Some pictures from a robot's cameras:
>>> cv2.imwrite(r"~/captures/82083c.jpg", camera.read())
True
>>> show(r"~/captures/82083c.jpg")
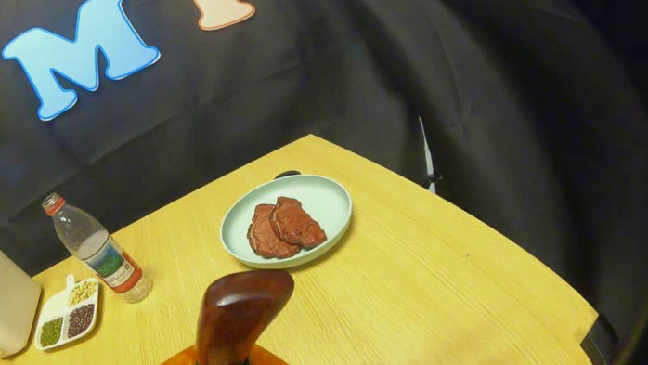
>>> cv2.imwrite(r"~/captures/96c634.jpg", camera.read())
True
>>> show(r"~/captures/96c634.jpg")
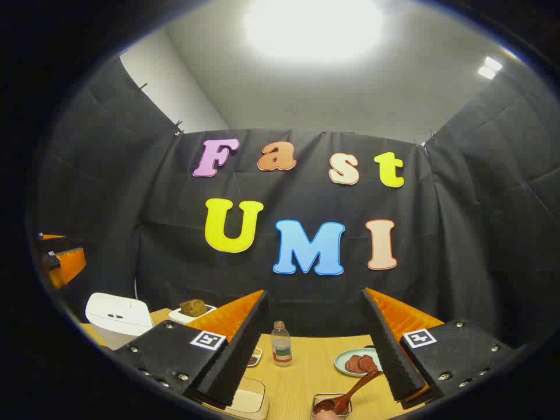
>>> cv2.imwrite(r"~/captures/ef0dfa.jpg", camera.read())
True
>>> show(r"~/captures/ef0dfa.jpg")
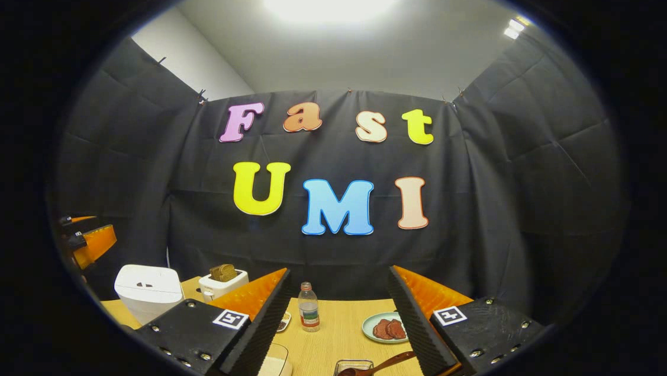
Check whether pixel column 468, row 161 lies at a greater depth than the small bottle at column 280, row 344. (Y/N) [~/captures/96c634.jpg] Y
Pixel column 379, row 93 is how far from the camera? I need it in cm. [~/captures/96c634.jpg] 148.1cm
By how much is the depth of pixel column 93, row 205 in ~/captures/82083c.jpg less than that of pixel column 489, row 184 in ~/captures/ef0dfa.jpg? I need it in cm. 9.7cm
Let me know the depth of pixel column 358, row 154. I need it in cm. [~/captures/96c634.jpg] 101.8cm
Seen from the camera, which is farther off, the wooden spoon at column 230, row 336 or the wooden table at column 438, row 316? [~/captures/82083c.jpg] the wooden table
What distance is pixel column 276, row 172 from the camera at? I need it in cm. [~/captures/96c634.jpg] 104.7cm
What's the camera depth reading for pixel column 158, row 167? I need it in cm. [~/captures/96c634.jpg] 115.4cm
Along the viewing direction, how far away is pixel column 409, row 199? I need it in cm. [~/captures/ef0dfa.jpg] 88.8cm
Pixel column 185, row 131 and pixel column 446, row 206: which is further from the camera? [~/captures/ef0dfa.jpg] pixel column 185, row 131
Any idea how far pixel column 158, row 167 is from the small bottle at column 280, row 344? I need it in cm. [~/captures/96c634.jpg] 141.5cm
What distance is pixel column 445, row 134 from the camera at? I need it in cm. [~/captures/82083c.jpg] 71.5cm
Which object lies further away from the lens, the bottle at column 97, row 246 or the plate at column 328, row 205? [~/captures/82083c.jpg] the plate
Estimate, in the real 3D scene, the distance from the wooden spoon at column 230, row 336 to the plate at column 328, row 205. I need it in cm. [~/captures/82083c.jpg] 37.7cm
